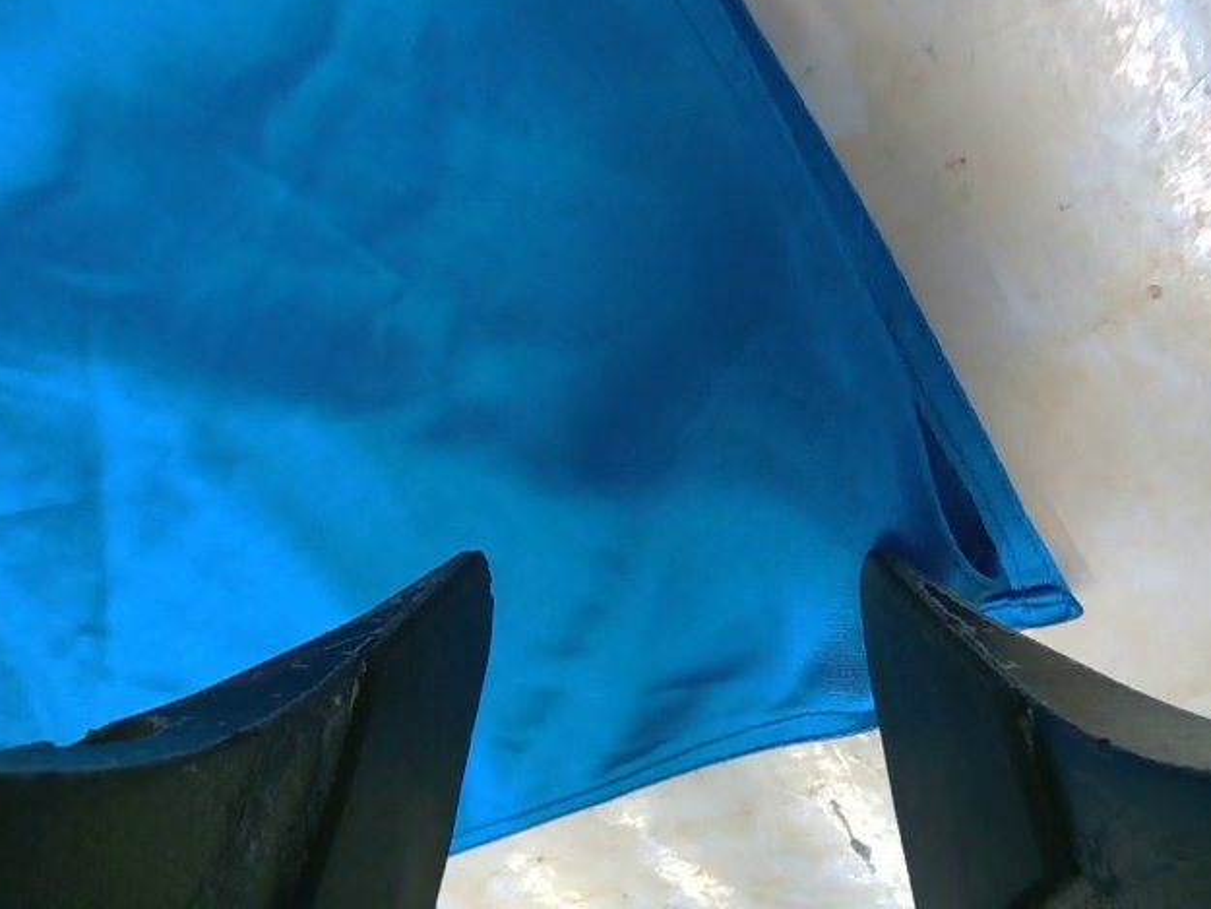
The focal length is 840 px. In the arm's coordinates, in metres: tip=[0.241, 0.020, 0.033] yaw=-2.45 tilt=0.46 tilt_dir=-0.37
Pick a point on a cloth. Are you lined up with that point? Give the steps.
Cloth: at (386, 274)
Spot straight below the gripper: (698, 514)
Error right in the image: about -0.060 m
Error up in the image: about 0.044 m
Image right, in the arm's axes = (cos(yaw), sin(yaw)) = (cos(-2.45), sin(-2.45)) = (-0.770, -0.638)
Image up, in the arm's axes = (-sin(yaw), cos(yaw)) = (0.638, -0.770)
Move = error right * image right + error up * image up = -0.060 * (-0.770, -0.638) + 0.044 * (0.638, -0.770) = (0.074, 0.004) m
Goal = tip + move = (0.241, 0.020) + (0.074, 0.004) = (0.315, 0.024) m
Length of the move = sqrt(0.074^2 + 0.004^2) = 0.074 m
Lined up (within 0.02 m)? 0.074 >= 0.02, so no
